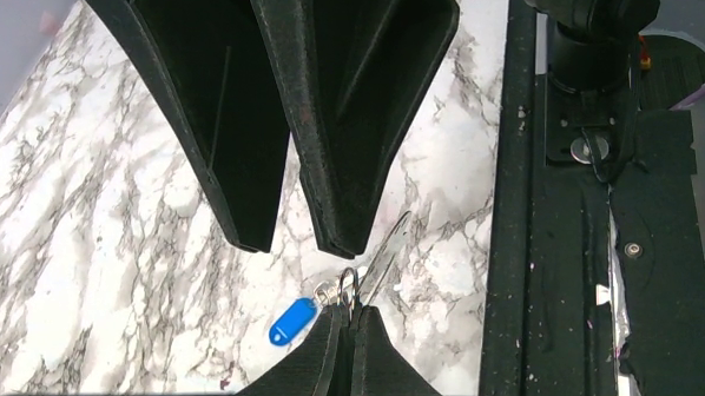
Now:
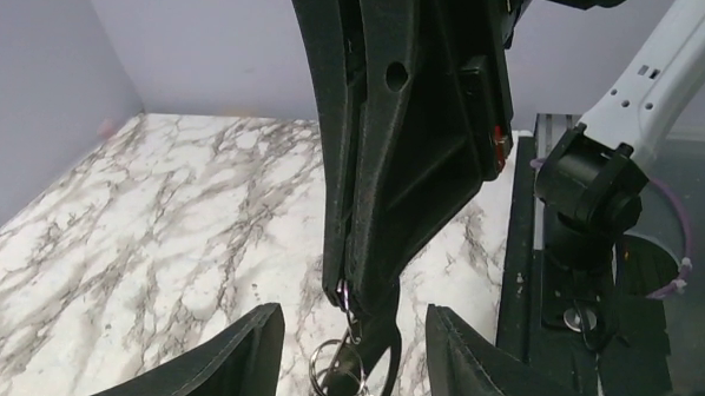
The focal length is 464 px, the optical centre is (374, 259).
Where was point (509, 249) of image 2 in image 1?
[507, 79]
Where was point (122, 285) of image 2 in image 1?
[103, 195]
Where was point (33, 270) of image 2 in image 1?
[17, 194]
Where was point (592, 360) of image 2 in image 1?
[604, 193]
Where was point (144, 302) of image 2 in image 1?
[128, 208]
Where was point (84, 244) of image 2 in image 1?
[58, 158]
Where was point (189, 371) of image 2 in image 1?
on the gripper
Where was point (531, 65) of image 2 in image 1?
out of view
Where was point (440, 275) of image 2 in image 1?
[428, 124]
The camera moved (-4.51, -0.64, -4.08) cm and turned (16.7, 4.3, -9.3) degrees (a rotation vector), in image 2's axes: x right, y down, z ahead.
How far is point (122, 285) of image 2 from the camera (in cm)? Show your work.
In image 1: (103, 195)
Lens distortion: small
With the camera's turn undone = (103, 195) rotated by (-16.7, -4.3, 9.3) degrees = (61, 283)
Shift in x = 61 - 122 = -61 px
Pixels from centre = 61 - 374 = -313 px
Depth = (focal length * move right - pixels from centre * move ahead) / shift = (464 * (-4.51) - (-313) * (-4.08)) / (-61) = (-2092.64 - 1277.04) / (-61) = -3369.68 / (-61) = 55.2 cm
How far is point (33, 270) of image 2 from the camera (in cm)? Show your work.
In image 1: (17, 194)
Lens distortion: small
With the camera's turn undone = (17, 194) rotated by (-16.7, -4.3, 9.3) degrees = (-30, 267)
Shift in x = -30 - 33 = -63 px
Pixels from centre = -30 - 374 = -404 px
Depth = (focal length * move right - pixels from centre * move ahead) / shift = (464 * (-4.51) - (-404) * (-4.08)) / (-63) = (-2092.64 - 1648.32) / (-63) = -3740.96 / (-63) = 59.4 cm
